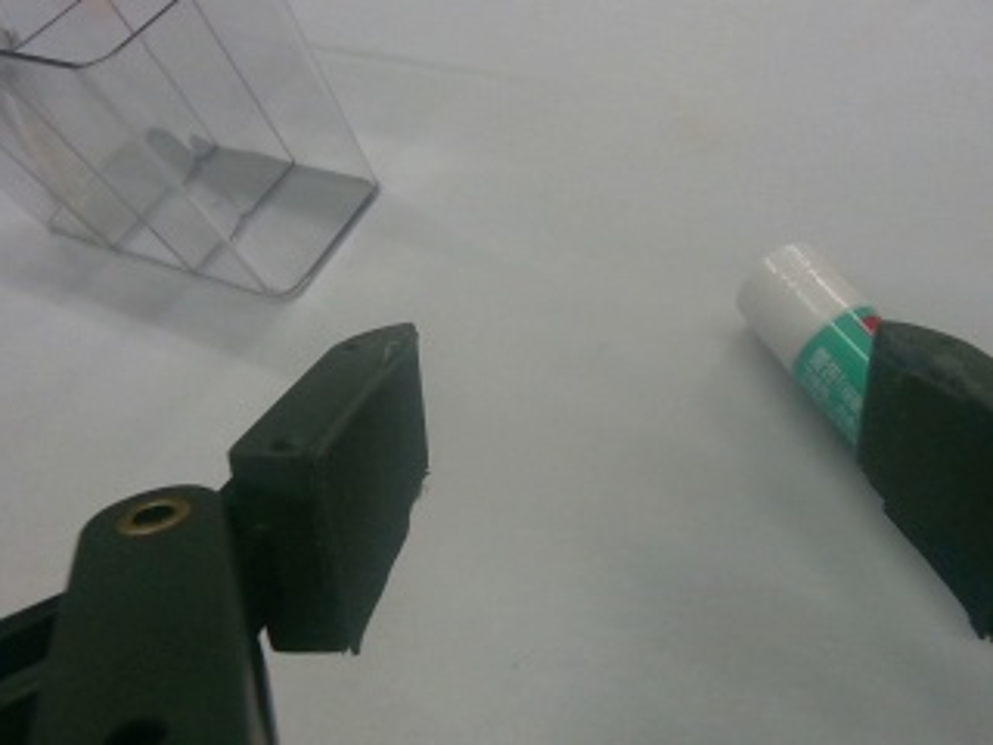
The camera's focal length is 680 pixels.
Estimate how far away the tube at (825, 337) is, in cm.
16.0
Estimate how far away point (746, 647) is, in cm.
14.7
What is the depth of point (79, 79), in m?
0.152
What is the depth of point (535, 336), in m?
0.200
